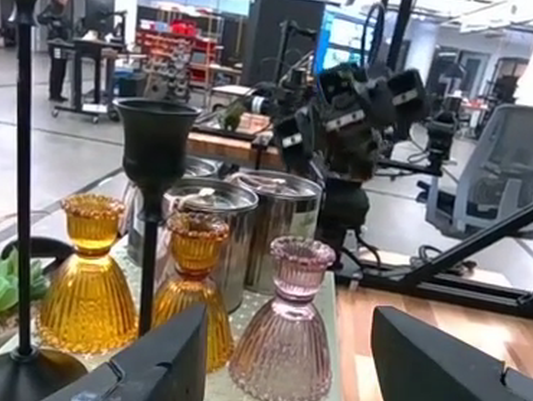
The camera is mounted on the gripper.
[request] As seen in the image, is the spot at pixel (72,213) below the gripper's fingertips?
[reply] No.
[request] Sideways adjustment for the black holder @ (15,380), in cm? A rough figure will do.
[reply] Approximately 13 cm to the left.
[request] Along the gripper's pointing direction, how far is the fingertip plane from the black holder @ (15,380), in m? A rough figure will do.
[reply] 0.11 m in the pointing direction.
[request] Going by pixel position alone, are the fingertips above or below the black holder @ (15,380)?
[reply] In the image, the fingertips are above the black holder @ (15,380).
